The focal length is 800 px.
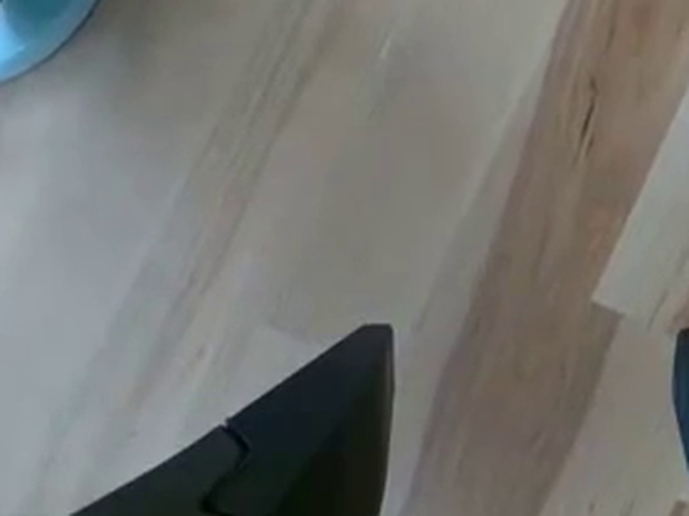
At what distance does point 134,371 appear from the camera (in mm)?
265

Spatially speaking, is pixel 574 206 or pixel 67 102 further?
pixel 67 102

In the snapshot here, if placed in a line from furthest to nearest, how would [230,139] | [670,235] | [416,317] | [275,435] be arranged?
[230,139] → [416,317] → [670,235] → [275,435]

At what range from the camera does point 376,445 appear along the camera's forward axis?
0.10 metres

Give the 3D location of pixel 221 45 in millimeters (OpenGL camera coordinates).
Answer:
(-40, 70, -272)

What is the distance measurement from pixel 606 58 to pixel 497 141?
0.04 m

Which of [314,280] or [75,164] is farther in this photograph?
[75,164]

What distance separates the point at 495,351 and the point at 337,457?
15.8cm

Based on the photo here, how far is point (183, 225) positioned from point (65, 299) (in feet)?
0.15

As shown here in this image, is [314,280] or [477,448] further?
[314,280]

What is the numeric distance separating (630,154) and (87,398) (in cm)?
18.5

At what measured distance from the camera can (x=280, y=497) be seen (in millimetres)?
66

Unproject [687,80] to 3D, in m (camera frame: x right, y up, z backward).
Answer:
(0.102, 0.053, -0.223)

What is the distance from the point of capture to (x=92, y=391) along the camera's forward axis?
269 mm

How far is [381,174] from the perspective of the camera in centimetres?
24.9

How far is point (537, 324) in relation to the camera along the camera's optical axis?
228 mm

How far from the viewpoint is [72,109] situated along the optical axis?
0.937 ft

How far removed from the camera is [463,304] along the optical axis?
0.24 m

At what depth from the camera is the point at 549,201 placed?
231 millimetres

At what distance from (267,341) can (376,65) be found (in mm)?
93

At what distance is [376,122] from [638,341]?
0.10 metres

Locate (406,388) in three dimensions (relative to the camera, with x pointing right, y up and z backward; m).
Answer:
(0.019, -0.039, -0.237)

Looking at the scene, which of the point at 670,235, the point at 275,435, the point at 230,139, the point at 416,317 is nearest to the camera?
the point at 275,435
